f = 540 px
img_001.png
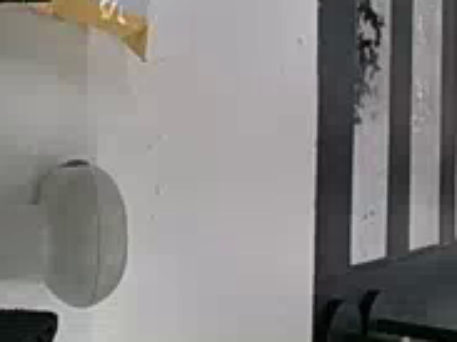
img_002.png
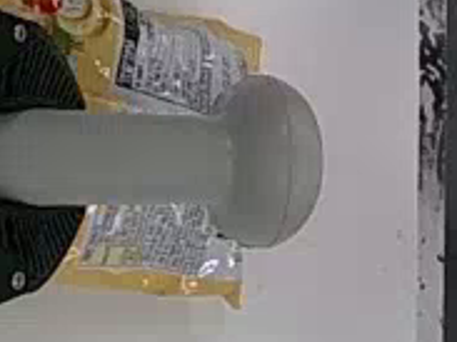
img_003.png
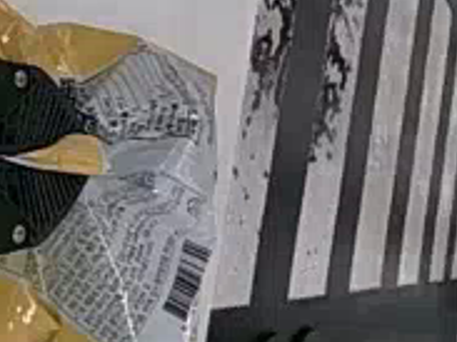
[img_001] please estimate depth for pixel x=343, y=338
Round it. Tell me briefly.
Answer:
Pixel x=343, y=338 sits about 7 ft away.
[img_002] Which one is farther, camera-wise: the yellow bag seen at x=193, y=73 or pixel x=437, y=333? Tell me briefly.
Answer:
I think pixel x=437, y=333.
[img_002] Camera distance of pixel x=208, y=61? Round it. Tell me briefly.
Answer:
Somewhere near 1 ft.
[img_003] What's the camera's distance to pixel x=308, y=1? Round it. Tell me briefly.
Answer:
Estimated at 8 ft.
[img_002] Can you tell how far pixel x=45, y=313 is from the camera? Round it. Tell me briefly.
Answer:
It's 1 ft away.
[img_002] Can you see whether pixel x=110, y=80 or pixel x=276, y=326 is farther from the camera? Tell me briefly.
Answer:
Pixel x=276, y=326 sits farther back.
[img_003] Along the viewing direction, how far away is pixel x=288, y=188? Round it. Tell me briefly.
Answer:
Its depth is about 8 ft.
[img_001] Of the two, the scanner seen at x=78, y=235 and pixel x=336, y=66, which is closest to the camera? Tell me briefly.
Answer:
It's the scanner seen at x=78, y=235.
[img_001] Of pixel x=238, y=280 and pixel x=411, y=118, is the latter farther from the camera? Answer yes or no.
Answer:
Yes.
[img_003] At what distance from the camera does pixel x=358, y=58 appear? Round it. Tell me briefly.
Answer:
9 ft from the camera.
